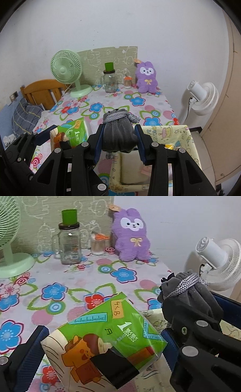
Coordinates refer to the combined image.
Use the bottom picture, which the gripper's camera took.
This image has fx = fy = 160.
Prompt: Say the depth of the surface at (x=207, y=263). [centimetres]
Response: 72.0 centimetres

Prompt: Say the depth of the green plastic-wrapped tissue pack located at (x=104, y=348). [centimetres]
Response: 9.8 centimetres

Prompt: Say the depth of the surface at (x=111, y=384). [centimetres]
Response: 8.8 centimetres

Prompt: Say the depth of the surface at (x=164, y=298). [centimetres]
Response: 12.8 centimetres

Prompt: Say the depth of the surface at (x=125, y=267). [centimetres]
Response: 55.6 centimetres

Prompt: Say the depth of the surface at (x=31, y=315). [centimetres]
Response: 34.1 centimetres

